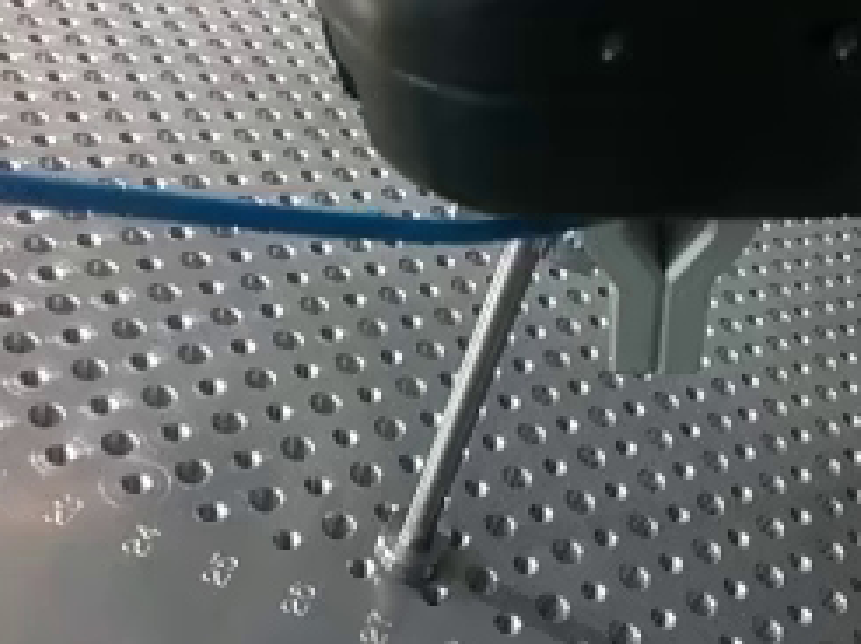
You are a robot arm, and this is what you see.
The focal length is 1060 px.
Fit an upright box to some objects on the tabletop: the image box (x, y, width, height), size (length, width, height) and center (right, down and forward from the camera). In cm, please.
1. silver metal rod: [378, 242, 168, 325]; [1.0, 0.8, 9.9]; [0.5, 2.5, 24.9] cm

